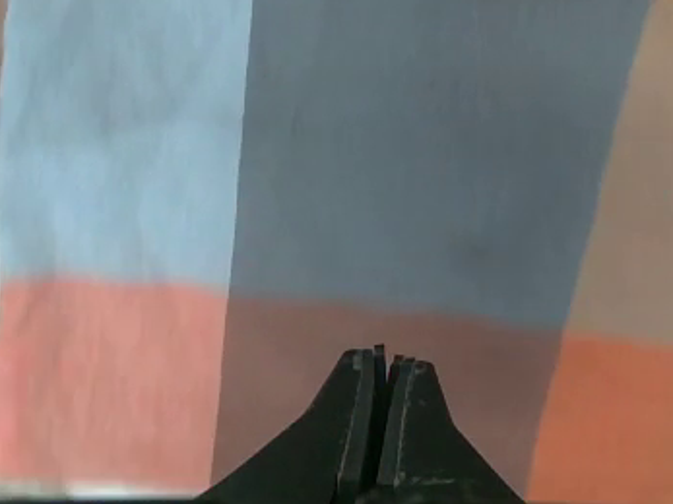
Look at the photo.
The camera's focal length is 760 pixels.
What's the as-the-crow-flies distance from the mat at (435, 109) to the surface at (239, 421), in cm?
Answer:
11.0 cm.
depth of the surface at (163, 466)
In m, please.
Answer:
0.237 m.
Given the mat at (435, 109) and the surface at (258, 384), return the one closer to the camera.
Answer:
The mat at (435, 109).
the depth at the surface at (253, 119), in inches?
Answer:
7.9 in.
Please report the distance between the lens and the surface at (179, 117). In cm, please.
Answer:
19.9 cm.
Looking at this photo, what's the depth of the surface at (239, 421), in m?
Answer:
0.234 m.
